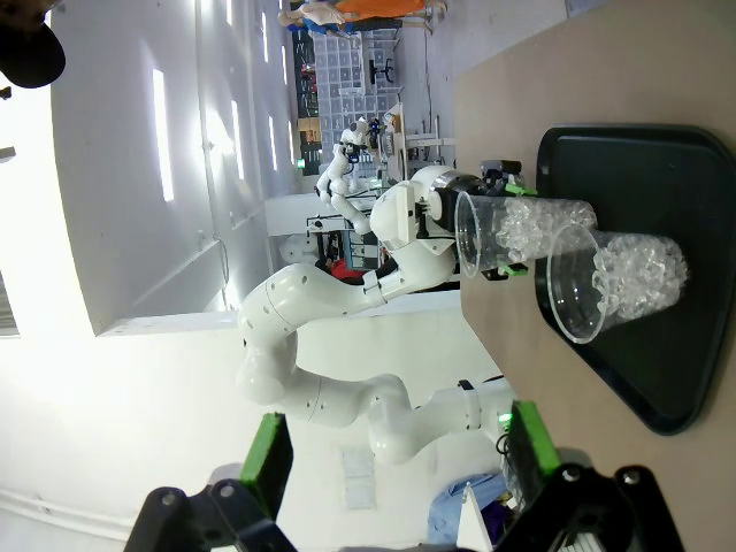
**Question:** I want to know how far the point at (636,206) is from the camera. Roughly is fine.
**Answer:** ~0.4 metres

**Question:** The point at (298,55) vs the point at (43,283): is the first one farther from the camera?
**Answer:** yes

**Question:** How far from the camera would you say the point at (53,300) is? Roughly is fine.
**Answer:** ~1.4 metres

